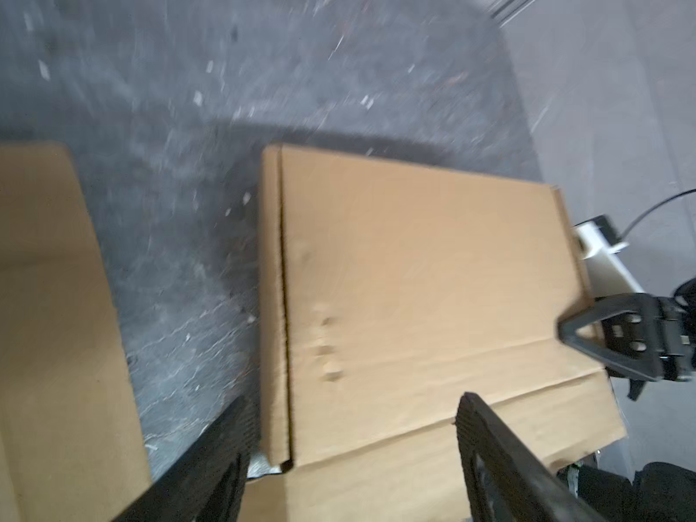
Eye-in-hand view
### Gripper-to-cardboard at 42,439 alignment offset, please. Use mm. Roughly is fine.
138mm left and 42mm down

